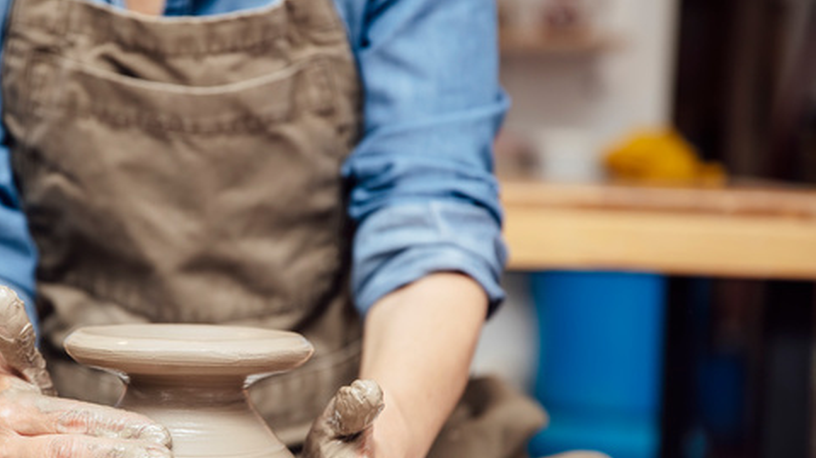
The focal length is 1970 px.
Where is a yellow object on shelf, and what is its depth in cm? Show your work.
Pixel: (661, 160)
Opposite edges: (605, 152), (724, 171)
Span in pixels = sqrt((724 - 605)^2 + (171 - 152)^2) = 121 px
Actual span: about 15.4 cm
Depth = focal length * actual span / span in pixels = 1970 * 15.4 / 121 = 250.7 cm
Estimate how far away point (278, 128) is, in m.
1.238
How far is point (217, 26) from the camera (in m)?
1.230
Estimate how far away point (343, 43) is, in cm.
123.8
